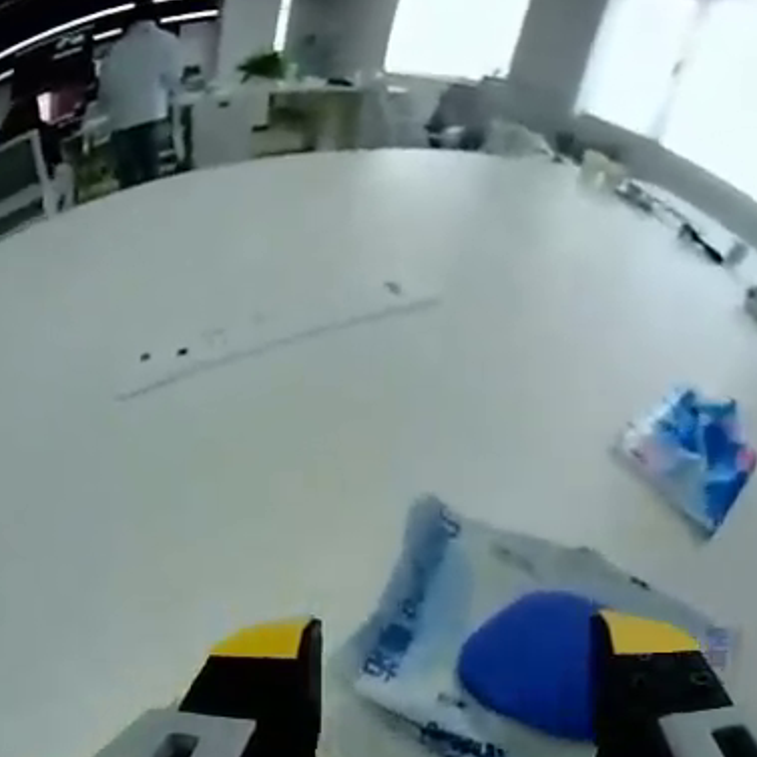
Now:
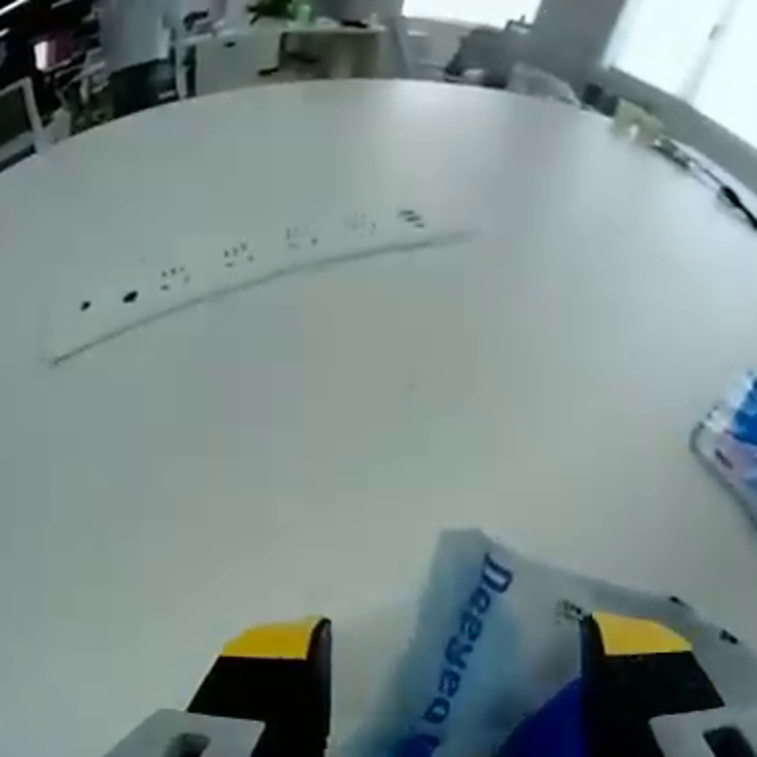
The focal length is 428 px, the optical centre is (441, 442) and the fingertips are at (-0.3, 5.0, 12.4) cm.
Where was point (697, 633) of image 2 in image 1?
[610, 575]
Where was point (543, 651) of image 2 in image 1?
[486, 580]
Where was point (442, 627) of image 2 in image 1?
[412, 559]
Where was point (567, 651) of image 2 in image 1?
[504, 581]
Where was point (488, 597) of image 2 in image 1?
[444, 541]
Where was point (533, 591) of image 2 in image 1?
[477, 539]
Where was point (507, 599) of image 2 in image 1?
[458, 543]
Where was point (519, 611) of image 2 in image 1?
[467, 552]
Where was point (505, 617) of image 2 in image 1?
[457, 556]
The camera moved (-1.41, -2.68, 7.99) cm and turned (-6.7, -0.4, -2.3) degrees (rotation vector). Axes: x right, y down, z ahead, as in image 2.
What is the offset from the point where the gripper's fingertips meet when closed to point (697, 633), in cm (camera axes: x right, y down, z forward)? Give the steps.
In image 1: (610, 575)
Lens distortion: too large to triangulate
Estimated depth ~ 14.3 cm
Right of the camera ~ 10.8 cm
Down from the camera ~ 8.0 cm
Offset = (right, down, depth) - fingertips = (10.8, 8.0, 14.3) - (-0.3, 5.0, 12.4) = (11.1, 3.0, 1.9) cm
Would the fingertips close on that exact spot? no
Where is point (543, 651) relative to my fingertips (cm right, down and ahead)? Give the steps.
In image 1: (486, 580)
Lens distortion: too large to triangulate
Estimated depth ~ 13.2 cm
Right of the camera ~ 3.5 cm
Down from the camera ~ 7.2 cm
Offset = (right, down, depth) - fingertips = (3.5, 7.2, 13.2) - (-0.3, 5.0, 12.4) = (3.8, 2.2, 0.8) cm
Would the fingertips close on that exact spot? no
